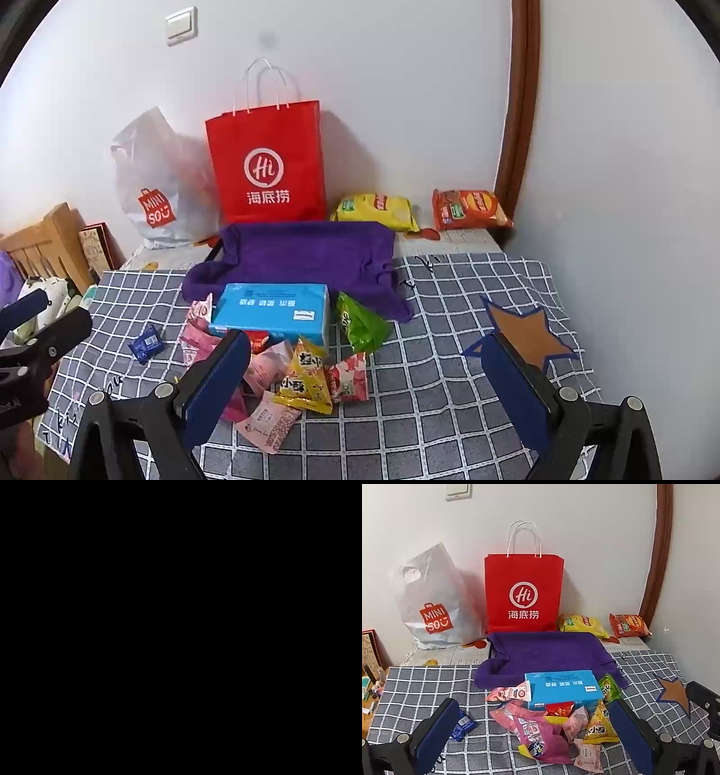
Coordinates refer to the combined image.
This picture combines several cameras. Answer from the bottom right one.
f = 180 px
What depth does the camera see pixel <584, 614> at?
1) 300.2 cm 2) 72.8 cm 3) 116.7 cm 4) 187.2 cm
2)
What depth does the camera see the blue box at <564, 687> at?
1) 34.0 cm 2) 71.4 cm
1)
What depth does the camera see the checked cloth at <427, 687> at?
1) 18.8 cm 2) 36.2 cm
2)
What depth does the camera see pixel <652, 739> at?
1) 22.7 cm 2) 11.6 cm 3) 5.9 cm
3)
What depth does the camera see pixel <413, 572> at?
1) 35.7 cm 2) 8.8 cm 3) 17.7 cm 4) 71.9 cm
1)
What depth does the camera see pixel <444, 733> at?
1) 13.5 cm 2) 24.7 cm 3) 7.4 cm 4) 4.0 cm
3)
